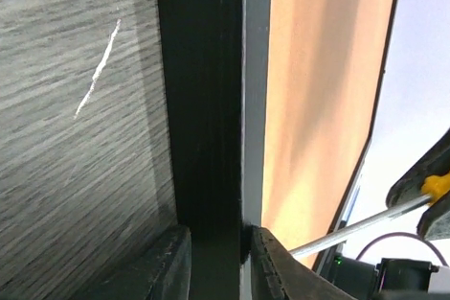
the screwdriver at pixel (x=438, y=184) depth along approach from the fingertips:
4.0 centimetres
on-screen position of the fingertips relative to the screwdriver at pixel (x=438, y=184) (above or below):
below
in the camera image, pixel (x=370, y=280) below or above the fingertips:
below
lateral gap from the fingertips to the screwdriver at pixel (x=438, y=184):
right by 10.3 centimetres
